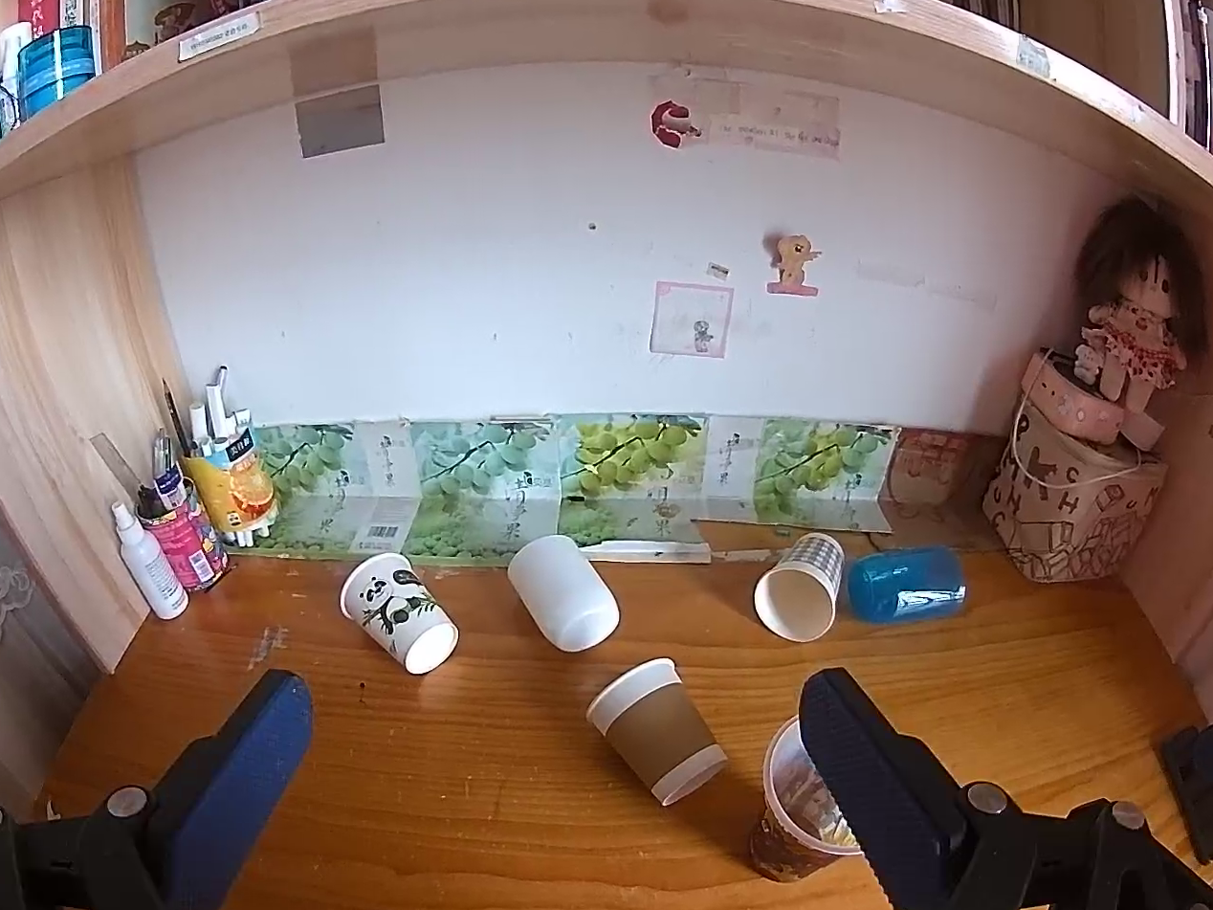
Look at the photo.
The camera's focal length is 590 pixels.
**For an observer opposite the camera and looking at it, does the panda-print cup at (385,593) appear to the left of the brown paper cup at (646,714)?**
no

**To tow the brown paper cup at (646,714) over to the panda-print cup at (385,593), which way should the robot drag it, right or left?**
left

